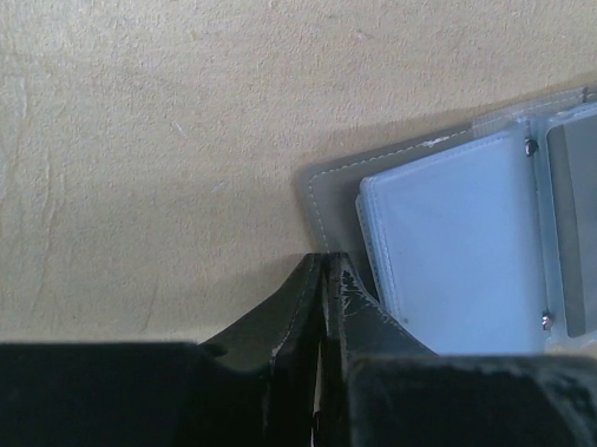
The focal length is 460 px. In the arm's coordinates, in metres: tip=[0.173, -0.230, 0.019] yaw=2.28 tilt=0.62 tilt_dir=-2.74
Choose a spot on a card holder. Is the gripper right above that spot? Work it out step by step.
Card holder: at (517, 240)
Spot straight below the gripper: (322, 253)
Error right in the picture ≈ 0.067 m
Error up in the picture ≈ 0.003 m
Picture right, in the arm's axes = (cos(yaw), sin(yaw)) = (cos(2.28), sin(2.28)) = (-0.651, 0.759)
Picture up, in the arm's axes = (-sin(yaw), cos(yaw)) = (-0.759, -0.651)
Move = error right · picture right + error up · picture up = 0.067 · (-0.651, 0.759) + 0.003 · (-0.759, -0.651) = (-0.046, 0.049) m
Target = tip + move = (0.173, -0.230) + (-0.046, 0.049) = (0.127, -0.181) m
Length of the move = √((-0.046)² + 0.049²) = 0.067 m
Lined up (within 0.02 m)? 0.067 ≥ 0.02, so no
